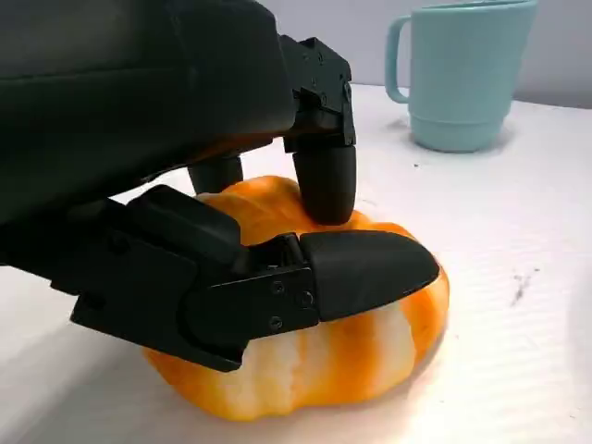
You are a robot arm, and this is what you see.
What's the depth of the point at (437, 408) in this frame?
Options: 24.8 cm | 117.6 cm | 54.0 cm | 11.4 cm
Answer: 11.4 cm
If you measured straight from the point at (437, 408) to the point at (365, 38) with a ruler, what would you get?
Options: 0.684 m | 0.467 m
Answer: 0.467 m
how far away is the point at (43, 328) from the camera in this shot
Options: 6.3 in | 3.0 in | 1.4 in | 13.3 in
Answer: 6.3 in
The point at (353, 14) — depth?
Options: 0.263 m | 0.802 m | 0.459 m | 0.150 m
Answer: 0.459 m
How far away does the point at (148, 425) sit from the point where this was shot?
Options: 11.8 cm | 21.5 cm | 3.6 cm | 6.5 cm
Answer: 11.8 cm
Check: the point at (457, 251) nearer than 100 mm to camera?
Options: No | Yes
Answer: No
